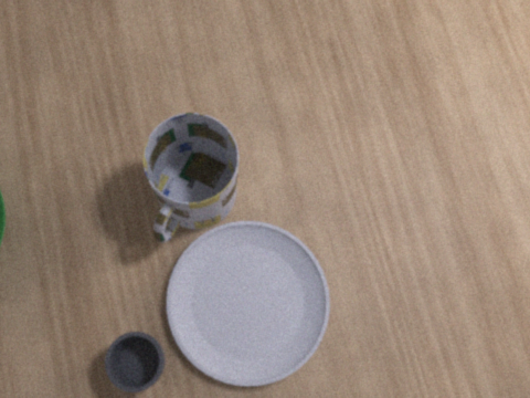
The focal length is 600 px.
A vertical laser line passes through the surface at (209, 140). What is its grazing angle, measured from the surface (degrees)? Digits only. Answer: 0
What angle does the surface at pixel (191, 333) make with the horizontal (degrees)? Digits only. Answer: 20
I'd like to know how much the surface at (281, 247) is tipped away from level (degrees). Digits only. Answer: 21
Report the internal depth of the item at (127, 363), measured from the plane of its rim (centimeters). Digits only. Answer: 3.6
